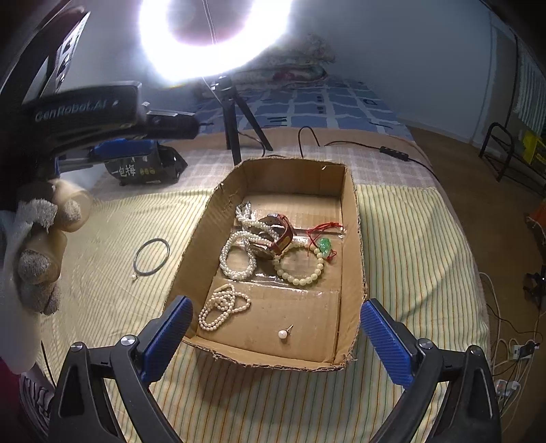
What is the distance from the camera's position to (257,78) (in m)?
0.859

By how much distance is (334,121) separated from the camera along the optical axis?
22.13 inches

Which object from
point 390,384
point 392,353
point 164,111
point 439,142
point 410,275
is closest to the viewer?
point 392,353

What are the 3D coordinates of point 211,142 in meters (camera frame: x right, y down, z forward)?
(-0.171, -0.258, 0.511)

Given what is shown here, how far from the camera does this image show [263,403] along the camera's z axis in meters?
0.161

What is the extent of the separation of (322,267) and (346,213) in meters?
0.079

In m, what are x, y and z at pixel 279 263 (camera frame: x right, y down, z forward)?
(0.006, 0.032, 0.255)

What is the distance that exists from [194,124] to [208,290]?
0.614ft

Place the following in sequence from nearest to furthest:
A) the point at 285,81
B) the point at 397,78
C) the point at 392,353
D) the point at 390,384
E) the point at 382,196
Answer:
the point at 392,353, the point at 390,384, the point at 382,196, the point at 285,81, the point at 397,78

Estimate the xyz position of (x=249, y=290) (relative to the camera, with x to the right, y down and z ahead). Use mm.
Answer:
(-29, 62, 236)

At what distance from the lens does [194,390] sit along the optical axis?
17.2 centimetres

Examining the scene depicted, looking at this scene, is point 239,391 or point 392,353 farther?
point 239,391

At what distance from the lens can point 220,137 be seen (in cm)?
52.1

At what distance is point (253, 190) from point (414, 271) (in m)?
0.273

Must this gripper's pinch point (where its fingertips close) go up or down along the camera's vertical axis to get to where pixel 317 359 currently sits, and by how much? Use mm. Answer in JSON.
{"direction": "down", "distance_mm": 86}

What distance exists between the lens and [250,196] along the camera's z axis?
336 mm

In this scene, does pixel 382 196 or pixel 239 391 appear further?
pixel 382 196

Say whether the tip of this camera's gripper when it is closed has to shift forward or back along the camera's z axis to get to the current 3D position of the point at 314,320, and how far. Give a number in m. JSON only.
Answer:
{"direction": "forward", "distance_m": 0.077}

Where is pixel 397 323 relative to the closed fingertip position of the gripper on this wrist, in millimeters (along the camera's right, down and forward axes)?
(57, 4, -48)

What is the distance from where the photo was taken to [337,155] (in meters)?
0.402

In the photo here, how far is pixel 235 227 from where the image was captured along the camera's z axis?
300 mm

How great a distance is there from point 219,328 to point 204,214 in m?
0.135

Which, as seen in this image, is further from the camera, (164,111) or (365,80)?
(365,80)

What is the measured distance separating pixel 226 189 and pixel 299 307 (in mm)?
186

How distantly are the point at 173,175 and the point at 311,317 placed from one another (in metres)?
0.395

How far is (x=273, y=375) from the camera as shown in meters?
0.180

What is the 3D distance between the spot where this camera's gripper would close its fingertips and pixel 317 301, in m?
0.107
